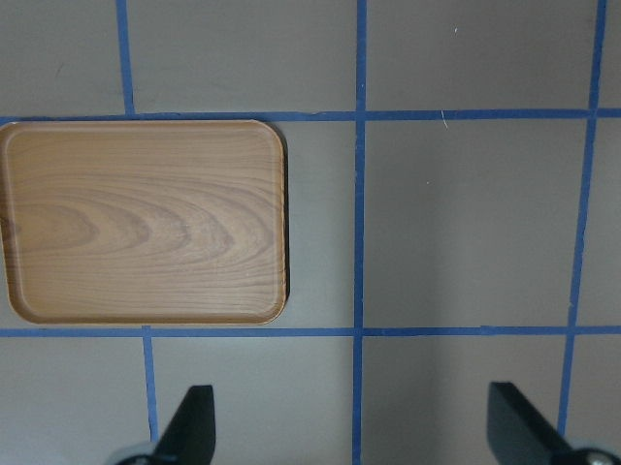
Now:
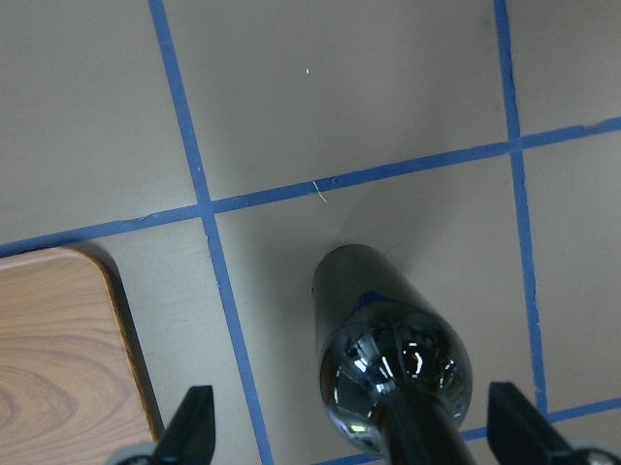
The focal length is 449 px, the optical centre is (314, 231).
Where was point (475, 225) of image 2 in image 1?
[551, 166]
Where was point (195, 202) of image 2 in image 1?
[354, 110]
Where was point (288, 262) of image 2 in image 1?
[409, 167]
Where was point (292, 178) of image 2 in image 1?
[427, 105]
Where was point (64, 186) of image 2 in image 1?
[266, 79]
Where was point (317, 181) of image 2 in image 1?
[444, 111]
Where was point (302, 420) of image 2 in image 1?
[390, 290]
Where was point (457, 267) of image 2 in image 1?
[530, 196]
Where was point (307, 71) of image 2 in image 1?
[455, 30]
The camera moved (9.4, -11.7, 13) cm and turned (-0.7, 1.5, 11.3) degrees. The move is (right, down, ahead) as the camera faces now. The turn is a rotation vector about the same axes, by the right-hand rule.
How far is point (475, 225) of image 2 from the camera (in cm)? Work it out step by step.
Same point in image 1: (551, 166)
Lens distortion: small
With the camera's turn undone = (551, 166) rotated by (0.7, -1.5, -11.3) degrees = (519, 118)
Disparity in y = 118 − 225 = -107 px
Pixels from centre = 118 − 231 = -113 px
Depth = (focal length × move down − pixels from centre × move ahead) ÷ disparity = (449 × (-11.7) − (-113) × 13) ÷ (-107) = (-5253.3 − (-1469)) ÷ (-107) = -3784.3 ÷ (-107) = 35.4 cm
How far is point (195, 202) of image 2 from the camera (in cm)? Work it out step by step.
Same point in image 1: (354, 110)
Lens distortion: small
With the camera's turn undone = (354, 110) rotated by (0.7, -1.5, -11.3) degrees = (317, 100)
Disparity in x = 317 − 195 = 122 px
Pixels from centre = 317 − 314 = 3 px
Depth = (focal length × move right − pixels from centre × move ahead) ÷ disparity = (449 × 9.4 − 3 × 13) ÷ 122 = (4220.6 − 39) ÷ 122 = 4181.6 ÷ 122 = 34.3 cm
